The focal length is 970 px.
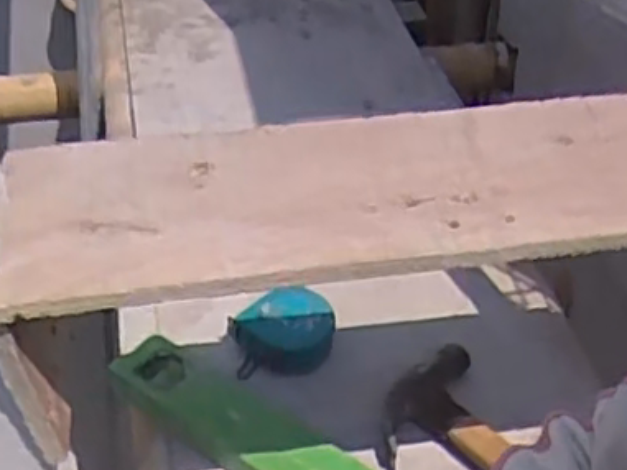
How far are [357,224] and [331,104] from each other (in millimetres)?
741

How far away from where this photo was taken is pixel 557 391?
1.02 metres

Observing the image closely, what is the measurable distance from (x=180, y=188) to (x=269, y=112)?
0.69 m

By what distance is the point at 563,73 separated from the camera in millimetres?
1462

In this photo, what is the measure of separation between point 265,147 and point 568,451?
26.2cm

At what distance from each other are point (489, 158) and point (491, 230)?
7.0 cm

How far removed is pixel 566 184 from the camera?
1.867 feet

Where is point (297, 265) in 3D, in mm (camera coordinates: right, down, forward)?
(-8, 16, 511)

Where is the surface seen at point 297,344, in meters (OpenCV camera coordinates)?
(-0.014, 0.095, 0.859)

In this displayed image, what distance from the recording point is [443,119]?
61.3 centimetres

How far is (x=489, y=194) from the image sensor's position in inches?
22.07

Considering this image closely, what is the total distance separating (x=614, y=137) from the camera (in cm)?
60.7

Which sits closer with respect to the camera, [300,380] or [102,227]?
[102,227]

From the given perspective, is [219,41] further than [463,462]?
Yes

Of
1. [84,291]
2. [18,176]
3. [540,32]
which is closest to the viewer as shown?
[84,291]

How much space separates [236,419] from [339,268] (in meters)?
0.34

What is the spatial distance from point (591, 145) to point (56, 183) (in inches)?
12.72

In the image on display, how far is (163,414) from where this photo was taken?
821 mm

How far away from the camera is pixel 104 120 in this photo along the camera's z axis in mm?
1270

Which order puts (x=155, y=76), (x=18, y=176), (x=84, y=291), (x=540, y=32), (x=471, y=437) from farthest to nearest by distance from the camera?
(x=540, y=32) > (x=155, y=76) > (x=471, y=437) > (x=18, y=176) > (x=84, y=291)

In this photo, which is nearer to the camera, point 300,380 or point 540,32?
point 300,380

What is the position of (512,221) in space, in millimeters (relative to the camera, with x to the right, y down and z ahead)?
(112, -8, 539)

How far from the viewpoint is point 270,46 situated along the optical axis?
132.5 cm
